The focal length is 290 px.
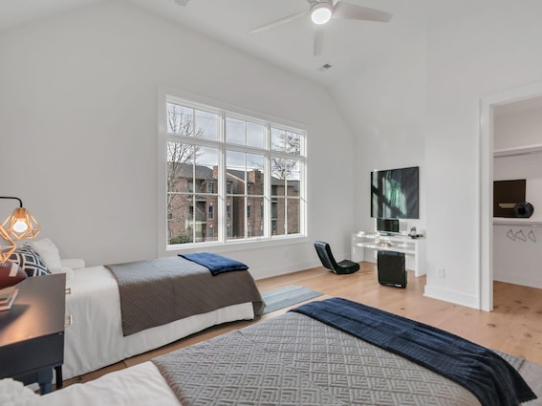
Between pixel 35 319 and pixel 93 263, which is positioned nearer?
pixel 35 319

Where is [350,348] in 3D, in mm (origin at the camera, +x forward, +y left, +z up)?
(1349, -377, -690)

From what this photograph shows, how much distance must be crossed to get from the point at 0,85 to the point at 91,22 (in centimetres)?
118

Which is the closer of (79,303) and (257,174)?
(79,303)

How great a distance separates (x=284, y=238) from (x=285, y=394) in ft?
13.4

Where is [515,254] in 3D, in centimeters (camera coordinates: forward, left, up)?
(429, -374, -79)

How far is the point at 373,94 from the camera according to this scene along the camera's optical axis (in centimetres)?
518

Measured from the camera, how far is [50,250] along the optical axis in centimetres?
262

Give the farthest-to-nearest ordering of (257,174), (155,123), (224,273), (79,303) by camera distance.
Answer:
(257,174) → (155,123) → (224,273) → (79,303)

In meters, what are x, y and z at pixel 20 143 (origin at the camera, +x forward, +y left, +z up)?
(2.94, 2.53, 0.60)

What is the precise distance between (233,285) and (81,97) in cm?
269

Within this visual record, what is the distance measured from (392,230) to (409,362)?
438cm

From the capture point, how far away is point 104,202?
3373mm

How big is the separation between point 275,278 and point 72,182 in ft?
10.3

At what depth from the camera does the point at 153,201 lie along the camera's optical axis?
3.72 meters

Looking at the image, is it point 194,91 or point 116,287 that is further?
point 194,91

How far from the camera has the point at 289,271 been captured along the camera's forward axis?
5.08m

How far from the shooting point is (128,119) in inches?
140

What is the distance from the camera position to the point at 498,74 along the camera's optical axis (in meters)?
3.20

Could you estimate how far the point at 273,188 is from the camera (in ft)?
16.8

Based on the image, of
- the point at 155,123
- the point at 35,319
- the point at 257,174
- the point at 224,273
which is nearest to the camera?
the point at 35,319

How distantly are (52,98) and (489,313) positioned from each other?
5359 mm

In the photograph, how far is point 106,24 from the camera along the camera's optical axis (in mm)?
3389
